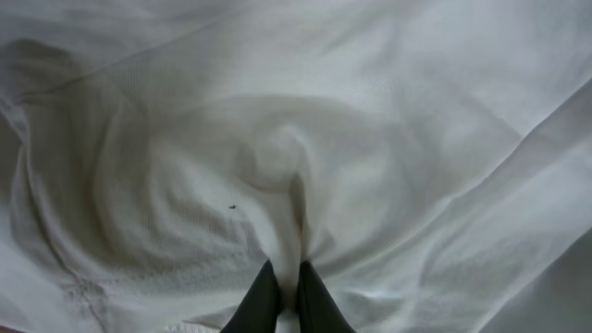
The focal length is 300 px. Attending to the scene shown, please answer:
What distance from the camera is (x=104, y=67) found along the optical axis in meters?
0.103

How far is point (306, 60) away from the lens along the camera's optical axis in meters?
0.092

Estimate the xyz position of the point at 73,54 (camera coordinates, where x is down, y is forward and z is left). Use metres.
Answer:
(-0.039, 0.103, 0.076)

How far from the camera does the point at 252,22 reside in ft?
0.297

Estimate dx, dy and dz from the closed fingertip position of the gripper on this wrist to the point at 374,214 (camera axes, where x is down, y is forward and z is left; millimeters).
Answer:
(-18, 10, -29)

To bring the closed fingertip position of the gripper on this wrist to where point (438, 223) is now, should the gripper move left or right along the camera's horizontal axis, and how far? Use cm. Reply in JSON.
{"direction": "right", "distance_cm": 5.2}

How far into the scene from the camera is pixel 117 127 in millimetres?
108

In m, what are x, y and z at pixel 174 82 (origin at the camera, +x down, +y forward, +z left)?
(-0.028, 0.101, 0.040)

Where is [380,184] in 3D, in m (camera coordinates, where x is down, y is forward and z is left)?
(0.006, 0.102, -0.030)

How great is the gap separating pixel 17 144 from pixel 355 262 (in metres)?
0.136

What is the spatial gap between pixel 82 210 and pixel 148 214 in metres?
0.029

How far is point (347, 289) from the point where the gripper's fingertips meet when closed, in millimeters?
39

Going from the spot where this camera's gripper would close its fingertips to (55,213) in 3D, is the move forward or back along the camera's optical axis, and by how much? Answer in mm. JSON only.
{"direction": "forward", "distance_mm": 24}

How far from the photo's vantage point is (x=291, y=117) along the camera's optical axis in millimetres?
99

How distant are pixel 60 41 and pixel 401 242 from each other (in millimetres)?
139

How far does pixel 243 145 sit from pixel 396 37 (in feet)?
0.192

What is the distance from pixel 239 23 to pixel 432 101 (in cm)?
6.5

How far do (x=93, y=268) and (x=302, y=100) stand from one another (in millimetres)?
110

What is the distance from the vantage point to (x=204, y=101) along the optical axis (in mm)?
101

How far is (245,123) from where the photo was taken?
0.102 m

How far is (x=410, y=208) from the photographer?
0.342ft

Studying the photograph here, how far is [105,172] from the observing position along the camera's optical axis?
114 mm
